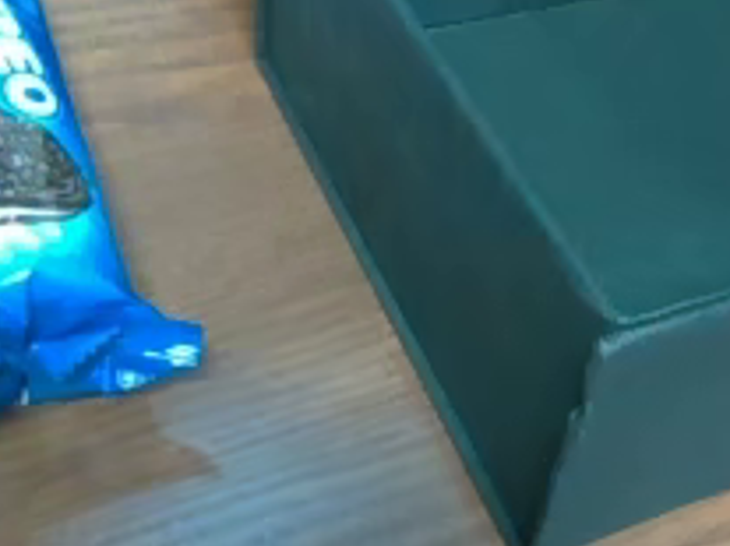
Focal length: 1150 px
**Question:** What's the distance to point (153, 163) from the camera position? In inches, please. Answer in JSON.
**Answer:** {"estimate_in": 12.6}

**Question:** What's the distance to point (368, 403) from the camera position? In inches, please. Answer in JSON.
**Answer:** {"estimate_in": 10.6}

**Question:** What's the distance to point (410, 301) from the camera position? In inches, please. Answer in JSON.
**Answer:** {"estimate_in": 10.7}

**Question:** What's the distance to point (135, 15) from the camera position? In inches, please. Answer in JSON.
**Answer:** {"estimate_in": 14.3}

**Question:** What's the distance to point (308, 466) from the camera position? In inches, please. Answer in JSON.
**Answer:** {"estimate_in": 10.2}

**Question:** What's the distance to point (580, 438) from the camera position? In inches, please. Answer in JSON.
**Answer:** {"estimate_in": 8.2}

